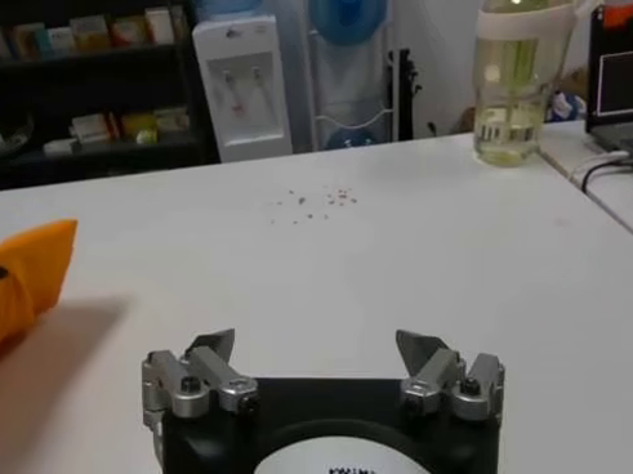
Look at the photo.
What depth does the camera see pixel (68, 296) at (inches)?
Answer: About 17.4 inches from the camera.
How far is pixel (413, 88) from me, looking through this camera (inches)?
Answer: Looks like 76.1 inches.
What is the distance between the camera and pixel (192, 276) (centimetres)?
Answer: About 45.2 centimetres from the camera.
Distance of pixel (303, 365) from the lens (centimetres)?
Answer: Its depth is about 34.3 centimetres.
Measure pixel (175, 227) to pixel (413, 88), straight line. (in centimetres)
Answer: ~166.3 centimetres
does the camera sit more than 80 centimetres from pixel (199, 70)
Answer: Yes
